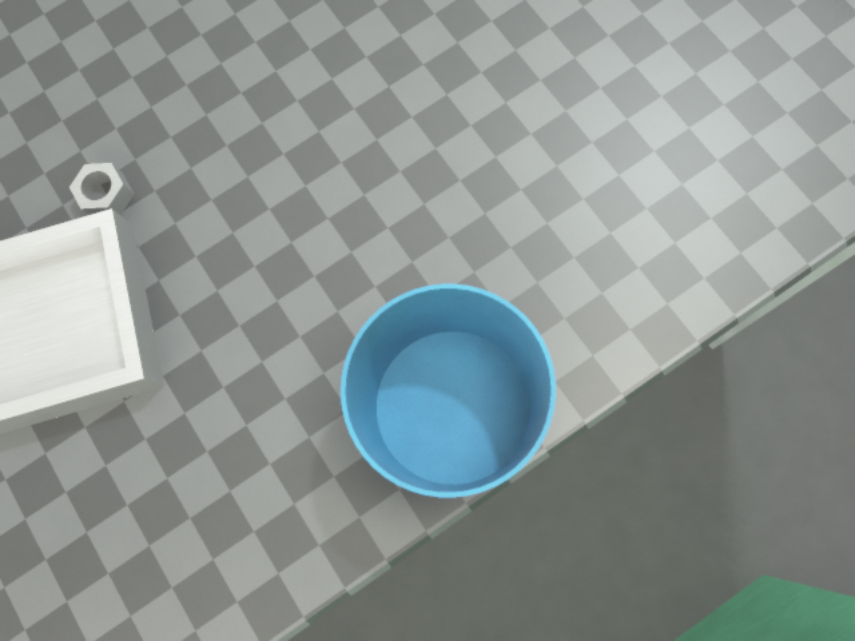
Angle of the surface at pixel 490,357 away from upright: 90°
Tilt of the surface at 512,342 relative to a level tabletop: 84°
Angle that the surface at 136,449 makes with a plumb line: 90°
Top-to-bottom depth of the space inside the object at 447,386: 0.05 m
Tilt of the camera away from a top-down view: 14°
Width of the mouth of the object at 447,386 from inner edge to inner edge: 0.06 m
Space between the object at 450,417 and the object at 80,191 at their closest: 0.13 m
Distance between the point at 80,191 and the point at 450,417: 0.17 m
